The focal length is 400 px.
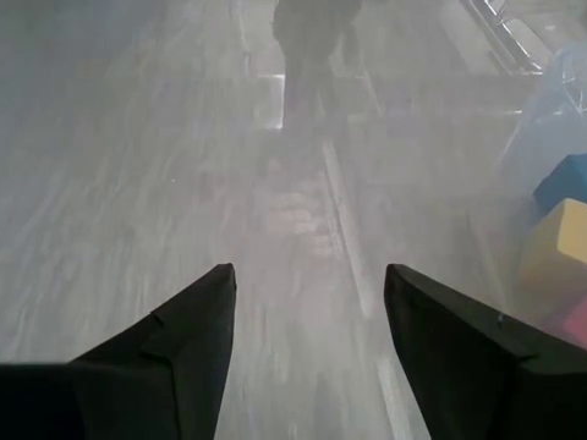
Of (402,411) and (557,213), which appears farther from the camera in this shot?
(557,213)

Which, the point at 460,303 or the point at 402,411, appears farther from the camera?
the point at 402,411

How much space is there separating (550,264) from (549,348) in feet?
0.382

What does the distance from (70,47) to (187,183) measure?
15.1cm

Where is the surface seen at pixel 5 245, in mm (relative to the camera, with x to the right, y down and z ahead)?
(-133, 12, 174)

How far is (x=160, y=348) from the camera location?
0.203 ft

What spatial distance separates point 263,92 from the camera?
0.248m

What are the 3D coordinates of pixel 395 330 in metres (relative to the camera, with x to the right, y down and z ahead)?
(0.025, 0.027, 0.098)

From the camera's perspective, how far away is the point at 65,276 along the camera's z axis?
16.8 centimetres

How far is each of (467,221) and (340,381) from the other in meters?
0.105

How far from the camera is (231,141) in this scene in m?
0.222

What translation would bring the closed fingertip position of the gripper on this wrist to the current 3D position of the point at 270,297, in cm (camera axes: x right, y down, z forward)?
(-1.4, 1.5, 6.2)

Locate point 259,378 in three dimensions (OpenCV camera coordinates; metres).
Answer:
(-0.013, 0.061, 0.153)

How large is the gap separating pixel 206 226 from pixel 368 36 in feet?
0.647

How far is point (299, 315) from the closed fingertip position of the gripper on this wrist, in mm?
63

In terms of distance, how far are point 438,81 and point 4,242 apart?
26.8 centimetres

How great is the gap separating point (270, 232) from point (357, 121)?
9.5cm

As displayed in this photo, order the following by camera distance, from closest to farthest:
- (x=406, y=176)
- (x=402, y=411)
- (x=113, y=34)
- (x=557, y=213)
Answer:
(x=402, y=411) → (x=557, y=213) → (x=406, y=176) → (x=113, y=34)

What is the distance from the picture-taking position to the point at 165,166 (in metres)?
0.208

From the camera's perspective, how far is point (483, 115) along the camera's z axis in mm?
252

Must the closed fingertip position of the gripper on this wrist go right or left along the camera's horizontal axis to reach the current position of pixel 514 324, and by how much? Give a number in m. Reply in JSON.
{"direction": "right", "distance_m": 0.035}

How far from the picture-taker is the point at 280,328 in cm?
16.5

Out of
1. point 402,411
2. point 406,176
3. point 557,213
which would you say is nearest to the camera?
point 402,411

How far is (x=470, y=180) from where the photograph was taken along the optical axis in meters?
0.221

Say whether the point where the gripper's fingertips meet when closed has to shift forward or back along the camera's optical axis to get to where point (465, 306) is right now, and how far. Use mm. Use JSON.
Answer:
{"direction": "back", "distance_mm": 30}

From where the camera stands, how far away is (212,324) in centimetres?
8.4

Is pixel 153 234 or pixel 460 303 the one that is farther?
pixel 153 234
